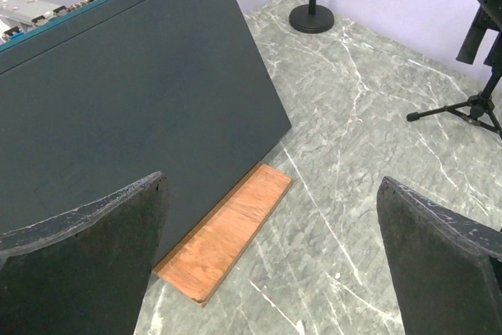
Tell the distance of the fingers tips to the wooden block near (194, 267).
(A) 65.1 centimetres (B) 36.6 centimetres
(B) 36.6 centimetres
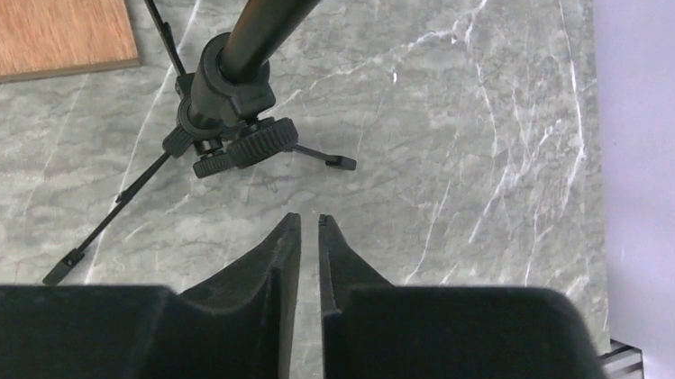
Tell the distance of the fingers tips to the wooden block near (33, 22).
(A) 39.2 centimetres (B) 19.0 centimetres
(B) 19.0 centimetres
